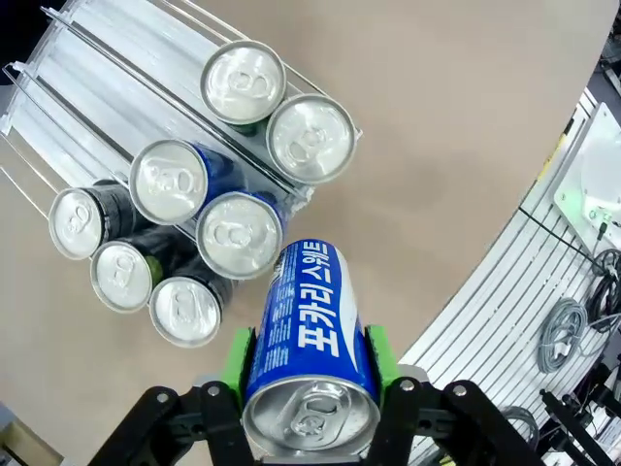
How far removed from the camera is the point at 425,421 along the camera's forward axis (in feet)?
0.32

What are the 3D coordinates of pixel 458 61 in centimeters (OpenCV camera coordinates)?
(15.9, -18.8, 32.2)

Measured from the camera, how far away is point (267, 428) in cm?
10.8

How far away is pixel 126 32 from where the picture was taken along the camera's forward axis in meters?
0.29

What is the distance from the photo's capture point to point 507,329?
1.744ft

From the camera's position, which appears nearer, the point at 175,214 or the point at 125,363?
the point at 175,214

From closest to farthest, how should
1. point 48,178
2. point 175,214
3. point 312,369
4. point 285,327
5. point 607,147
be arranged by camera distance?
1. point 312,369
2. point 285,327
3. point 175,214
4. point 48,178
5. point 607,147

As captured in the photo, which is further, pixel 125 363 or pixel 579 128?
pixel 579 128

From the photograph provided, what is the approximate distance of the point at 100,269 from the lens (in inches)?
8.67

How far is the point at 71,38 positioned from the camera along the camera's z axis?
0.945 feet

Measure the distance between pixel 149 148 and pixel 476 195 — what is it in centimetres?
32.0

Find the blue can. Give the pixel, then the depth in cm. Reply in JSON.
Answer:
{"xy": [308, 315], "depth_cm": 13.2}

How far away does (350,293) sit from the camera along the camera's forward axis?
0.17 m

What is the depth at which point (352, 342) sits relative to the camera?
12.6cm

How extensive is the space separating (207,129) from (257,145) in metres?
0.05

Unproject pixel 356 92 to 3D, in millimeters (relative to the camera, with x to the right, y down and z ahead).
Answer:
(45, -142, 325)

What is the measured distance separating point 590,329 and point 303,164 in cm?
73.0

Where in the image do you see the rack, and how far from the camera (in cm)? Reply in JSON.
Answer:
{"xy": [98, 58], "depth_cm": 29.7}

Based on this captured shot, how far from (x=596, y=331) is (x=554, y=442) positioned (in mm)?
281
